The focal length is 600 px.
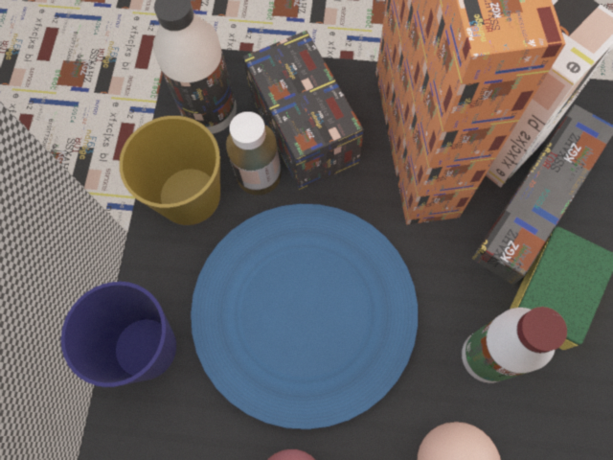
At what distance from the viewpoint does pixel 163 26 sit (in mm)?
493

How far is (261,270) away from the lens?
0.578m

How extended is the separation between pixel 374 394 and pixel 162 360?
0.609 ft

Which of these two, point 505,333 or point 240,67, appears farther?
point 240,67

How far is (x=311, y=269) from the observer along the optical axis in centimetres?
57.7

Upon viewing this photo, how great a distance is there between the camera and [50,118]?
65.04 inches

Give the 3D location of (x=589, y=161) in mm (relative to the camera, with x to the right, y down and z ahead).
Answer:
(268, -65, 570)

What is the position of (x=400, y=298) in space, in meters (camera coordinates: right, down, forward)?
(0.087, 0.063, 0.557)

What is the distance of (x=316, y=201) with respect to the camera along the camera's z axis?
0.604 metres

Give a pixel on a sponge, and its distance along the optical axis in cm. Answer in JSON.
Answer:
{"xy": [567, 282], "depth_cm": 53.1}

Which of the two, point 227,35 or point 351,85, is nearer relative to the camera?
point 351,85

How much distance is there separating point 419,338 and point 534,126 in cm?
21.3

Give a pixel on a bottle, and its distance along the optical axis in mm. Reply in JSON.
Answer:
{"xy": [513, 343], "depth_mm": 430}

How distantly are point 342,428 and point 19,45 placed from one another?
1.635 meters

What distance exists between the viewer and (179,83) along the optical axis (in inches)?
21.41

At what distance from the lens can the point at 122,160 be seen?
532 mm

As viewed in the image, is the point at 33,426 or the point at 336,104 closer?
the point at 336,104

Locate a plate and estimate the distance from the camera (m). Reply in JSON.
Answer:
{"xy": [304, 316], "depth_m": 0.563}

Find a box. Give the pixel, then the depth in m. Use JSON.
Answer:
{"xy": [304, 109], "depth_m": 0.555}

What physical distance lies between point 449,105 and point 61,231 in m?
0.895

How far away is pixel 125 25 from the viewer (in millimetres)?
1745
